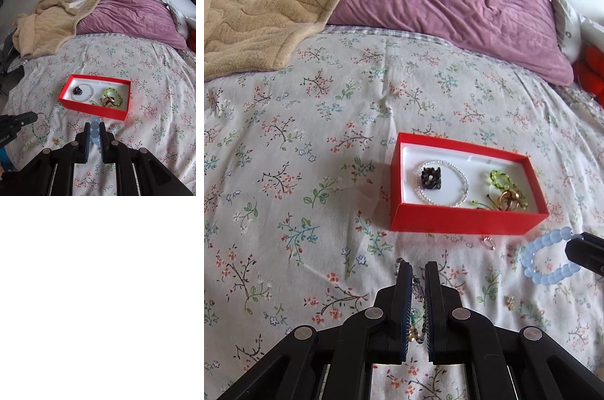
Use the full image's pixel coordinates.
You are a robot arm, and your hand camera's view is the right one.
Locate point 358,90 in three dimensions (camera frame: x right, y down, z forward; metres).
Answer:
(-0.080, -0.185, 0.345)

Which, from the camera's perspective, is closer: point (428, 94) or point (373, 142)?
point (373, 142)

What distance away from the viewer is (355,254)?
0.704ft

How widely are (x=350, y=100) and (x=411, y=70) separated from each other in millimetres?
126

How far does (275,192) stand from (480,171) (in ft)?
0.816

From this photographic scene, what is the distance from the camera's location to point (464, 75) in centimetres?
38.8

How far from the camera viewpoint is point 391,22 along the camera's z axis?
0.463m

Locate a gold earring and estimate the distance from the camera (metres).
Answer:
(509, 302), 0.220 metres

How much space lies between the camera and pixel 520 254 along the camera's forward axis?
0.829 ft

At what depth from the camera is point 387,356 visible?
6.3cm

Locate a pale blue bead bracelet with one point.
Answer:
(544, 257)

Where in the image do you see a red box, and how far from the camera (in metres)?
[461, 220], 0.226 metres

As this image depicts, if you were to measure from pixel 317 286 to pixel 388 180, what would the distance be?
151mm

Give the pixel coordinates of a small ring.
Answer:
[488, 242]

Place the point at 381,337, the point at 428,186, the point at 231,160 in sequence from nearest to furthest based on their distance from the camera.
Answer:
the point at 381,337
the point at 428,186
the point at 231,160

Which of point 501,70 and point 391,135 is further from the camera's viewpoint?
point 501,70

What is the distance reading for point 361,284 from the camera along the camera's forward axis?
204mm

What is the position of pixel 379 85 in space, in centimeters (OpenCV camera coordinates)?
(-4.5, -19.6, 34.8)

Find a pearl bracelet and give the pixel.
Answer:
[459, 182]

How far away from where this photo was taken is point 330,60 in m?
0.347

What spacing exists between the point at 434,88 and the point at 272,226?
33.6cm

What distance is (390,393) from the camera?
0.149 meters
